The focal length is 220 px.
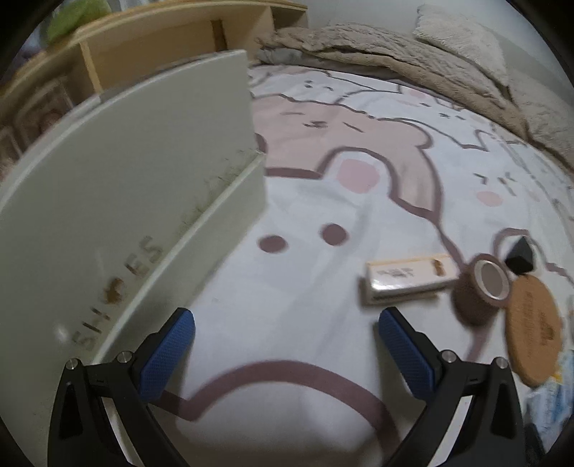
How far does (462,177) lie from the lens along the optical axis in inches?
7.41

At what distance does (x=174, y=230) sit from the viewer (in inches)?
3.71

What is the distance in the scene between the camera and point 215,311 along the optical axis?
4.76 inches

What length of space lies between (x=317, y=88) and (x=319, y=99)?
0.249ft

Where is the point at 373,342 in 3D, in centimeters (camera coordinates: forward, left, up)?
(10.4, -4.7, -5.2)

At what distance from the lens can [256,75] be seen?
0.46m

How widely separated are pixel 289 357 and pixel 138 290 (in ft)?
0.26

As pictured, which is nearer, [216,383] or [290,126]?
[216,383]

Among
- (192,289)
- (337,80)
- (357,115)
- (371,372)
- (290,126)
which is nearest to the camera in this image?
(371,372)

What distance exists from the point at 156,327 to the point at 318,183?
0.17 m

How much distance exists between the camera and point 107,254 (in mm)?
64

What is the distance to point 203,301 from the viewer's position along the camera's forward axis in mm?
125

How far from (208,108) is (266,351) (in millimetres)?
122

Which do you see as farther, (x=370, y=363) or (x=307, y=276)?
(x=307, y=276)

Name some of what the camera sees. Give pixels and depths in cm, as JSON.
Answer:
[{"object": "cream shoe box", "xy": [126, 201], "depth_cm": 6.5}]

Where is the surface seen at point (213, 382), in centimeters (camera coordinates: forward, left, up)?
(9.5, 3.7, -7.0)

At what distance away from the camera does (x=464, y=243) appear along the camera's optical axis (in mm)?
136

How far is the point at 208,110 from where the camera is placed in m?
0.08
